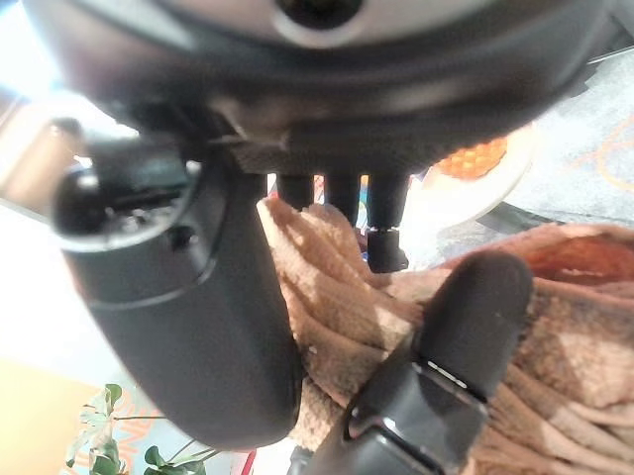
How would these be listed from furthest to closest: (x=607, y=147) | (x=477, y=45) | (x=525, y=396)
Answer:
(x=607, y=147)
(x=525, y=396)
(x=477, y=45)

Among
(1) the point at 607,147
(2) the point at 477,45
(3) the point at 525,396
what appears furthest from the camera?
(1) the point at 607,147

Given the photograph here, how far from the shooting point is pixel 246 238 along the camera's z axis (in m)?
0.062

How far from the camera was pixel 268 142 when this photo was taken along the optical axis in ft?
0.189

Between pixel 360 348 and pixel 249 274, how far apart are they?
1.55 inches

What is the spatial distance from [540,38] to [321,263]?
0.069 metres

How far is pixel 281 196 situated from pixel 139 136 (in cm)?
9.5

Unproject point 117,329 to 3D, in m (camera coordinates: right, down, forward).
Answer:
(-0.037, 0.016, 0.056)

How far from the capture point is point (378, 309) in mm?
84

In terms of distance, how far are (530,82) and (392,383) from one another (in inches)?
2.69

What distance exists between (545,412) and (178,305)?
0.338 feet

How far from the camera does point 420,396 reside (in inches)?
2.89

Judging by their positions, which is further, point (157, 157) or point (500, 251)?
point (500, 251)

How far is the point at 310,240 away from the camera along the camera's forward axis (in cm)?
9.9

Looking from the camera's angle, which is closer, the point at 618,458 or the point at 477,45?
the point at 477,45

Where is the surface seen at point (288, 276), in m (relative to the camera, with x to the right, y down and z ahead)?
(-0.008, 0.009, 0.091)

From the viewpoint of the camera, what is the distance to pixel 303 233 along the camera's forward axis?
0.334 feet

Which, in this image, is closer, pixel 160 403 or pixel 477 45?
pixel 477 45

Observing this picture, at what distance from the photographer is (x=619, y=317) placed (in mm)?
81

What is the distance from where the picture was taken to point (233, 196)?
0.058 m

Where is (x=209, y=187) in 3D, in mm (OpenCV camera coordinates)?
(-19, -10, 53)

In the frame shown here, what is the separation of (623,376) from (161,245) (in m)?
0.120

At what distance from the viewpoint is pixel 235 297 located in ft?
0.201
